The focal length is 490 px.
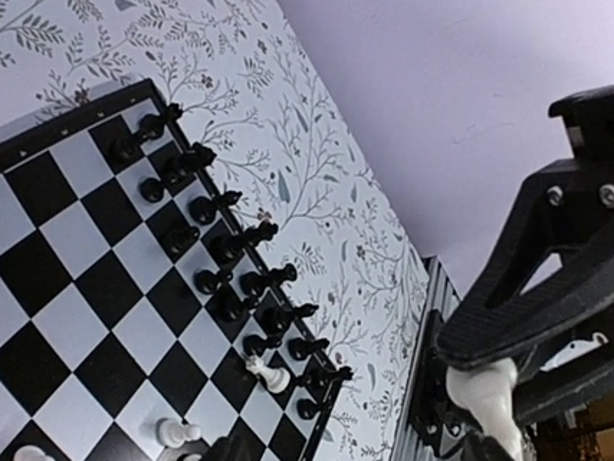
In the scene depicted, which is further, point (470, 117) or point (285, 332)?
point (470, 117)

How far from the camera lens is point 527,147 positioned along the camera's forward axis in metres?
0.611

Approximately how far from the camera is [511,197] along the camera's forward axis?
658mm

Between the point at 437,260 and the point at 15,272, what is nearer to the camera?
the point at 15,272

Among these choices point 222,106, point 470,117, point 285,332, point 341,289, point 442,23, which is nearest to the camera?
point 285,332

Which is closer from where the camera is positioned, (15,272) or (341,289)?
(15,272)

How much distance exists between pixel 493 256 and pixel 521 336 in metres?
0.036

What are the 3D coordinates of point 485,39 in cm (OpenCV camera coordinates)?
(22.3, -24.2, 55.9)

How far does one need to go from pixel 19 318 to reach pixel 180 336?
98 millimetres

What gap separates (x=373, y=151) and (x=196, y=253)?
1.414 ft

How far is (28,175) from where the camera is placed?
0.723ft

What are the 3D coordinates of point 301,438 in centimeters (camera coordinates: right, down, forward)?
(-0.6, 14.7, 32.7)

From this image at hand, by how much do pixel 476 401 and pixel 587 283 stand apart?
37 millimetres

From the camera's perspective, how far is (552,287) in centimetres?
10.4

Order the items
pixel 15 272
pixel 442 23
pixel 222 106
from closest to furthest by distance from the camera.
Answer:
1. pixel 15 272
2. pixel 222 106
3. pixel 442 23

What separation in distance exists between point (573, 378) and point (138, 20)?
370mm

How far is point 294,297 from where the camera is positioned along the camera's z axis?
40.6 cm

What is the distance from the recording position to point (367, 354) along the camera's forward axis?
1.562 ft

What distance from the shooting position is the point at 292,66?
0.548m

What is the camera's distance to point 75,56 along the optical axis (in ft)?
0.933

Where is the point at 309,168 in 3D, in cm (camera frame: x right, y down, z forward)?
(0.3, -6.4, 50.3)

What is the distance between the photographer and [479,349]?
4.09 inches

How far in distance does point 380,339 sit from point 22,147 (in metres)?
0.397
